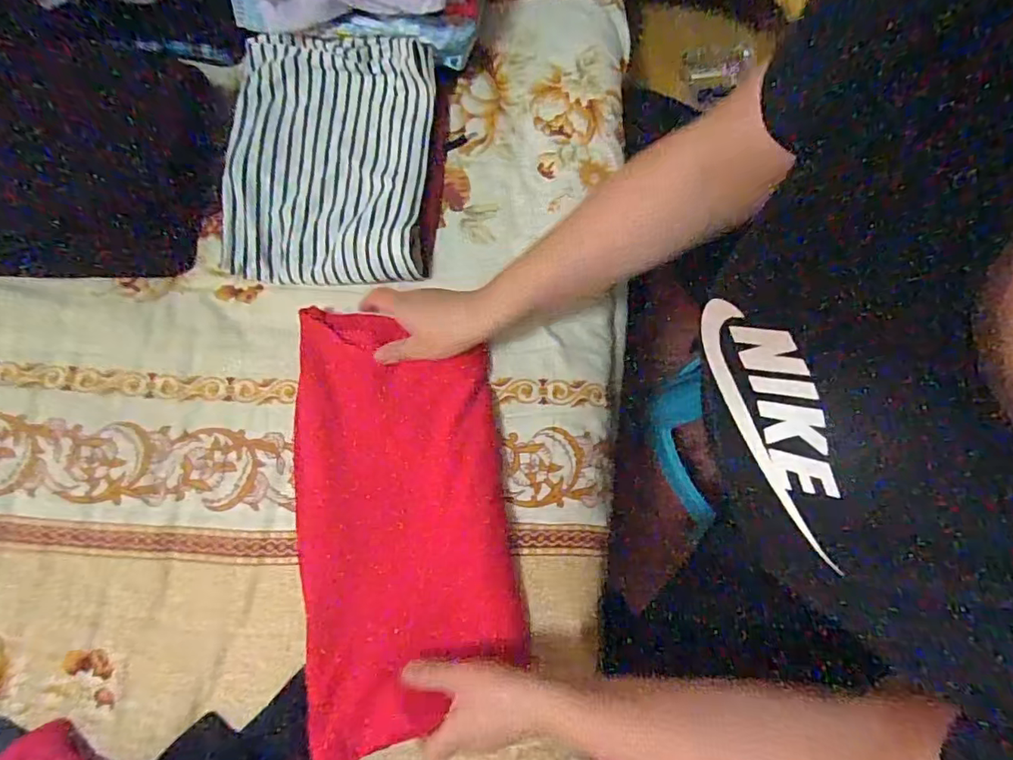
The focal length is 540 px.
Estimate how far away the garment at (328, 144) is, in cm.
52.9
